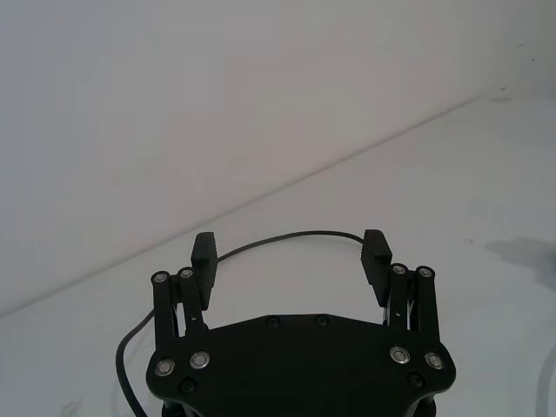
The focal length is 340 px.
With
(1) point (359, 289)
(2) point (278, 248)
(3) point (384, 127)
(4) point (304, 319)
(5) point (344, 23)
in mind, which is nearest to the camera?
(4) point (304, 319)

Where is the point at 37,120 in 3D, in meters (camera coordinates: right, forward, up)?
(-0.242, 0.341, 0.089)

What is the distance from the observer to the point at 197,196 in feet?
1.542

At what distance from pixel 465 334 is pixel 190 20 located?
0.418 meters

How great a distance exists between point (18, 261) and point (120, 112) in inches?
7.81

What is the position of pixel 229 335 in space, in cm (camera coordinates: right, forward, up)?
(-1.6, 10.9, -4.1)

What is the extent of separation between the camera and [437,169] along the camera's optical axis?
0.470m

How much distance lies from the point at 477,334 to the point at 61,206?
42.0 cm

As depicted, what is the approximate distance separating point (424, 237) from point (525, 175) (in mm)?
197

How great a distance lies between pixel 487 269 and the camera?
298 millimetres

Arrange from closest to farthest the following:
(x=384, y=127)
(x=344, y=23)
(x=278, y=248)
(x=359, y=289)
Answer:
(x=359, y=289) → (x=278, y=248) → (x=344, y=23) → (x=384, y=127)

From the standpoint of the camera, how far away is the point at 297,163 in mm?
549

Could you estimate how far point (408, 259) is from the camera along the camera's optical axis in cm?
32.4

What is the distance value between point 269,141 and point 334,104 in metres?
0.128

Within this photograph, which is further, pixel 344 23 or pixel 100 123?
pixel 344 23

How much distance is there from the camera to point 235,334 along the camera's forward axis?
109 mm

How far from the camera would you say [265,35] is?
0.448 meters

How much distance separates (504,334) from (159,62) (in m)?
0.421

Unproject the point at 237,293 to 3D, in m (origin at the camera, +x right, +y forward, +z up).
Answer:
(-0.040, 0.342, -0.085)

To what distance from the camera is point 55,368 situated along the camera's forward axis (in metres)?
0.313

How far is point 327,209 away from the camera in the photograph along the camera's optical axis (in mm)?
424

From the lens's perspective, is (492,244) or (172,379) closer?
(172,379)

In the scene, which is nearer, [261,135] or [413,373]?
[413,373]
